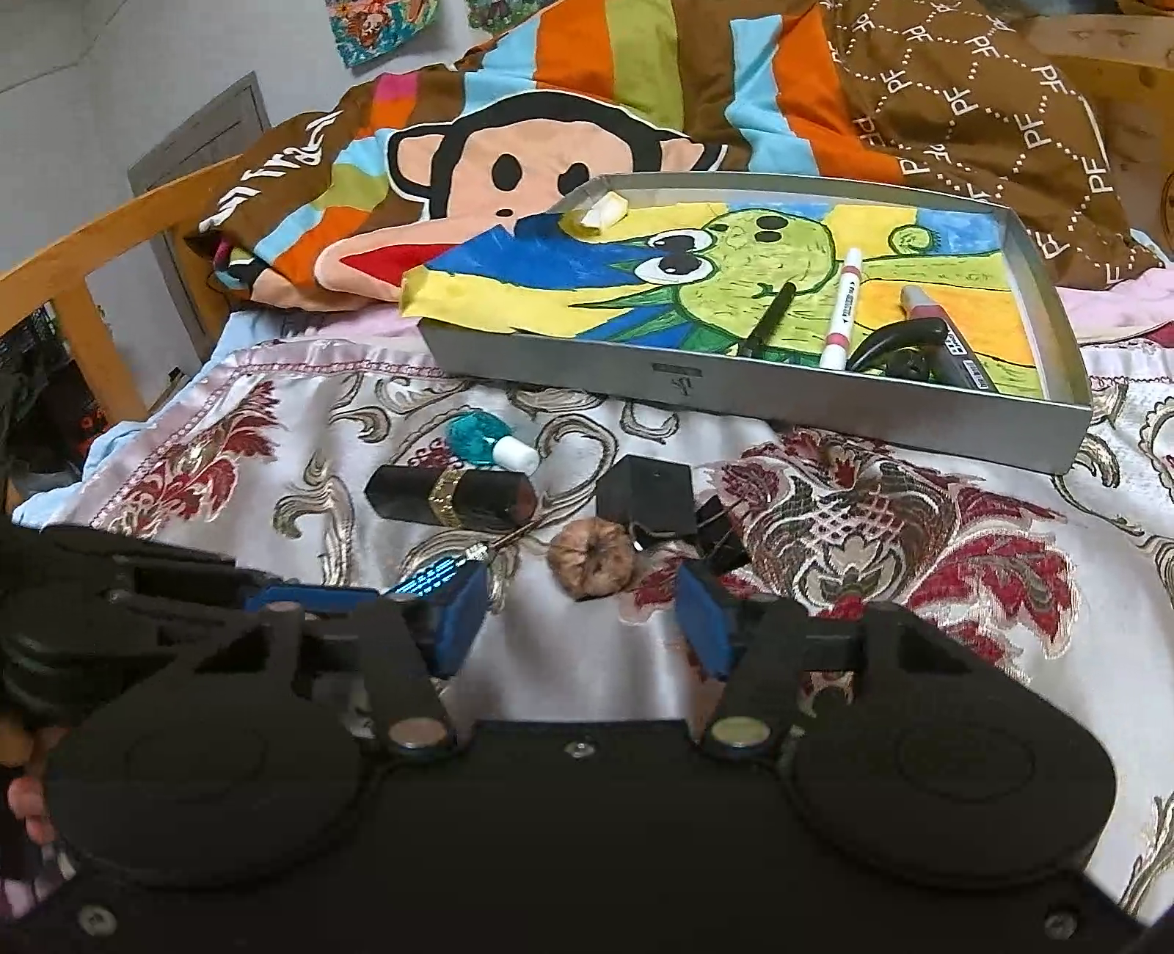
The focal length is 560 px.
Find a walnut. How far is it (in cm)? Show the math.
Location: (593, 555)
Opposite edges: (586, 518), (596, 596)
Span in the image = √((596 - 586)² + (596 - 518)²) = 79 px
Physical span ≈ 3.0 cm
Distance = focal length · physical span / span in the image = 560 · 3.0 / 79 = 21.3 cm
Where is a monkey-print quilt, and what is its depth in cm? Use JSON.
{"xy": [923, 94], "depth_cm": 47.4}
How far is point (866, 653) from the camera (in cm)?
7.4
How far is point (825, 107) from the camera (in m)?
0.56
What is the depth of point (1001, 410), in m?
0.19
